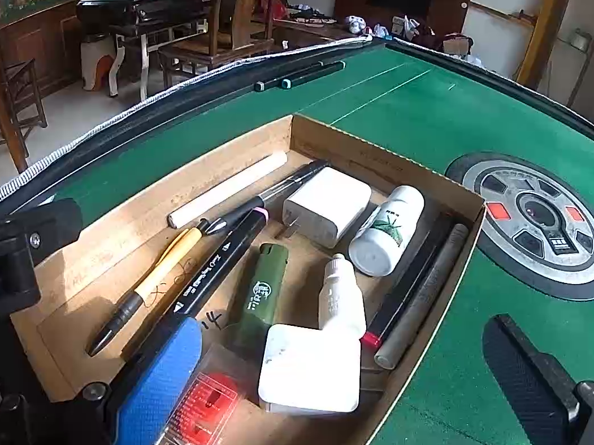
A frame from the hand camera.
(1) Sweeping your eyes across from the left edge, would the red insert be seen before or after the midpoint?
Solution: before
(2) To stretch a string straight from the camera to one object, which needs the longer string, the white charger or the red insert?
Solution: the white charger
